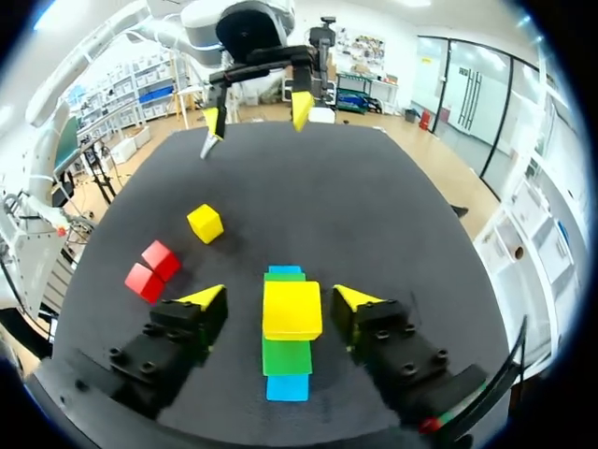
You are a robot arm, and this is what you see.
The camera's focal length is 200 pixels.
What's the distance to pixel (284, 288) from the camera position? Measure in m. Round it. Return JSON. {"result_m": 0.10}
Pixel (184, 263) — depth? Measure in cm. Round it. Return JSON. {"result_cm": 21}
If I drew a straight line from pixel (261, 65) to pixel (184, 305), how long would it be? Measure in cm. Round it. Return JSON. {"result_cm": 25}
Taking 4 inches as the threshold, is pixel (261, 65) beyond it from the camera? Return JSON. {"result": true}
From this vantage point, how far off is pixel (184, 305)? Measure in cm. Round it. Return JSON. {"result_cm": 8}
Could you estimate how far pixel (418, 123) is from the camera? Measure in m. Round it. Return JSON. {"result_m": 3.41}
